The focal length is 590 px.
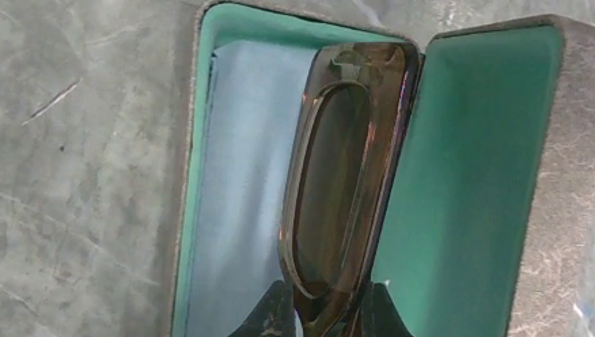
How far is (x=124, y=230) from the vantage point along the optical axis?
17.5cm

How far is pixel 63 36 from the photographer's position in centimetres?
16.5

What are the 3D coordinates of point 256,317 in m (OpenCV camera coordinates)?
(-0.008, 0.030, 0.119)

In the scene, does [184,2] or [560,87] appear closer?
[560,87]

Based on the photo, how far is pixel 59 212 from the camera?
17.0 centimetres

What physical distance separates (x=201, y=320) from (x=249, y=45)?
8.4 centimetres

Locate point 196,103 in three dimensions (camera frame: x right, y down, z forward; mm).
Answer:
(-29, -18, 175)

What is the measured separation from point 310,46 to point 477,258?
84 millimetres

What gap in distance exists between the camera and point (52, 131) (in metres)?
0.167

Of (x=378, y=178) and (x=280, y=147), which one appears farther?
(x=280, y=147)

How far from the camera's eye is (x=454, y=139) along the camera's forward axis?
0.141m

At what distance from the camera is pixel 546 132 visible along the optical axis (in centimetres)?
11.3

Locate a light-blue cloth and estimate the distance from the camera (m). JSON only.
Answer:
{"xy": [239, 186], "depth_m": 0.180}

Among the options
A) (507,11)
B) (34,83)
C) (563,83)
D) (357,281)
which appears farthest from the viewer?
(507,11)

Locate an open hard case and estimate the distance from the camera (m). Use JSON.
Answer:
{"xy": [564, 200], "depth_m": 0.116}

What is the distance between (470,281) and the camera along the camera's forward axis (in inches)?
5.22

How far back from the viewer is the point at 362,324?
0.123m

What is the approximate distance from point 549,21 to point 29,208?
0.459 feet

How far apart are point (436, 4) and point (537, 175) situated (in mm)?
96
